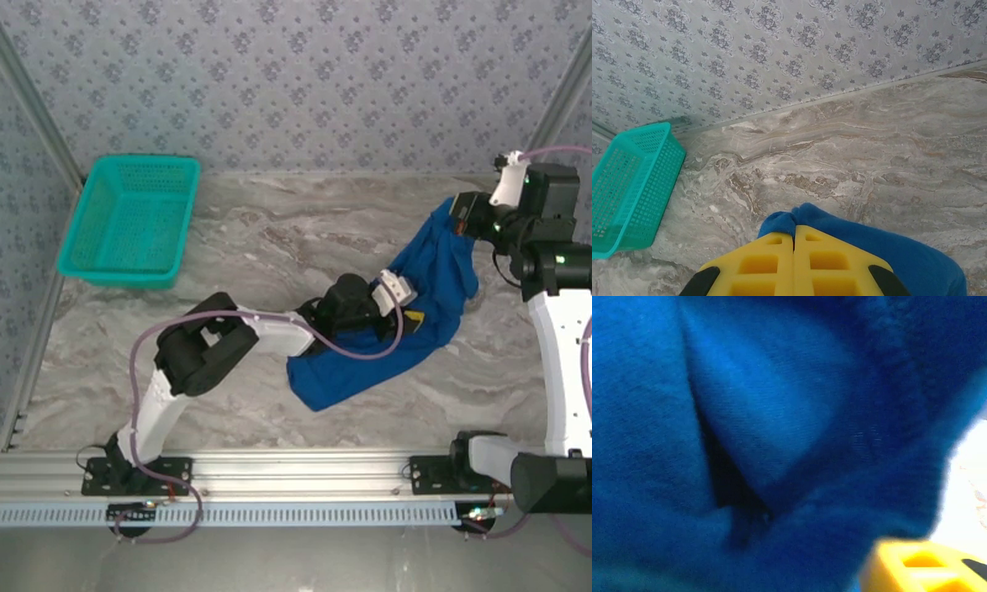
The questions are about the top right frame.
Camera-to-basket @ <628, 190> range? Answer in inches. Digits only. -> 29.4
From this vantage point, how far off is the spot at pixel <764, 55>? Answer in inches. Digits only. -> 20.9
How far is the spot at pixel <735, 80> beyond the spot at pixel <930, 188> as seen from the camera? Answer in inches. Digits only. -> 7.9
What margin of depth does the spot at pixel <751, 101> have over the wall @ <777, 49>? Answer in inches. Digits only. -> 5.8
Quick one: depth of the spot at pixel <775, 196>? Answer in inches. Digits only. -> 20.5
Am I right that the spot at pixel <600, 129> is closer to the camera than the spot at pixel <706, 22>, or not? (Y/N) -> N.
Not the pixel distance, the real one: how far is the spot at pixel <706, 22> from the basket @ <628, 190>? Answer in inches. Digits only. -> 22.8
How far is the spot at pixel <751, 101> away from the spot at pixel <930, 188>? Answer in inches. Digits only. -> 18.6
